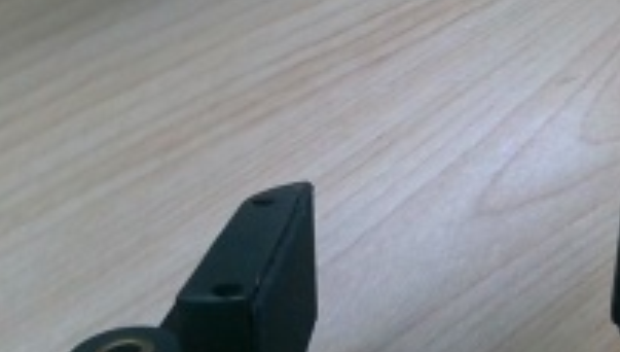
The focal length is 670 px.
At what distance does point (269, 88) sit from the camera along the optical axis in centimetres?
15.7

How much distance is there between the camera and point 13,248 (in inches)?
5.44

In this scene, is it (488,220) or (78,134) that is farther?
(78,134)

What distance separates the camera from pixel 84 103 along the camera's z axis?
0.519 ft

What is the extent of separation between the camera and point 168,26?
0.171m

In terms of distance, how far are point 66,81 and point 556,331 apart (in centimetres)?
12.0

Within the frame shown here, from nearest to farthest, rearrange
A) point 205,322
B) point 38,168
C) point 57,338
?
1. point 205,322
2. point 57,338
3. point 38,168

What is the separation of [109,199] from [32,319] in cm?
2.7

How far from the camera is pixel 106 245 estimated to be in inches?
5.38

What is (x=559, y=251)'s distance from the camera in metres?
0.128

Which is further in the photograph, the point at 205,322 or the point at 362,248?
the point at 362,248

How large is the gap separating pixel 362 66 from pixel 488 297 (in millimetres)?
64

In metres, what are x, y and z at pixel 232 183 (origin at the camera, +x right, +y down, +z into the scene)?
(-0.015, 0.002, 0.143)

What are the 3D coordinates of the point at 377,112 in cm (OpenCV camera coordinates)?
(1.6, -1.4, 15.1)

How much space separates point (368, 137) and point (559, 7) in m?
0.065

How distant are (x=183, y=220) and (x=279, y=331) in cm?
6.3

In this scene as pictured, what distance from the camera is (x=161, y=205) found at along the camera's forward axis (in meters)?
0.141

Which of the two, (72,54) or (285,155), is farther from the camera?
(72,54)

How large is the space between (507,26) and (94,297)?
0.112 metres

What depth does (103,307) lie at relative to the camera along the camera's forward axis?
129mm

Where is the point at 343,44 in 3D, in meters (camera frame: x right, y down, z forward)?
(0.009, -0.032, 0.163)

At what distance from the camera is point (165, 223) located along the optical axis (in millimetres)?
139

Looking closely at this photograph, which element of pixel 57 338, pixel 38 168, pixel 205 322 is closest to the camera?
pixel 205 322
